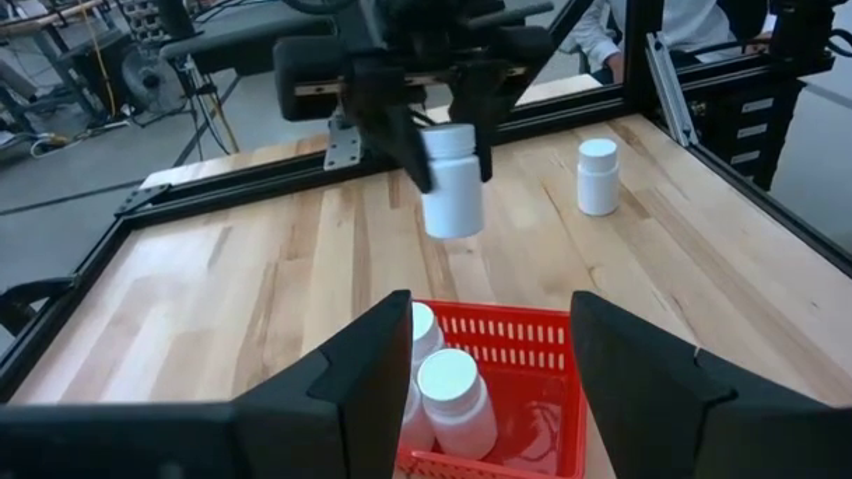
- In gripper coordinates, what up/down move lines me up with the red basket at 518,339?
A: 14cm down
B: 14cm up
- A
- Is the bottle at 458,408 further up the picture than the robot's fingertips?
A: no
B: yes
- A
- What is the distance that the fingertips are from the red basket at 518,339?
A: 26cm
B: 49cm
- A
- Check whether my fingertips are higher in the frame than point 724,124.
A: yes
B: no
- B
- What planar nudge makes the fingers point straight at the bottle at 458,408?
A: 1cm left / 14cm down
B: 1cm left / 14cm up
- A
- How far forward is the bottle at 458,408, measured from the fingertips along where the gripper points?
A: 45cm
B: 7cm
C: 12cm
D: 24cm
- C
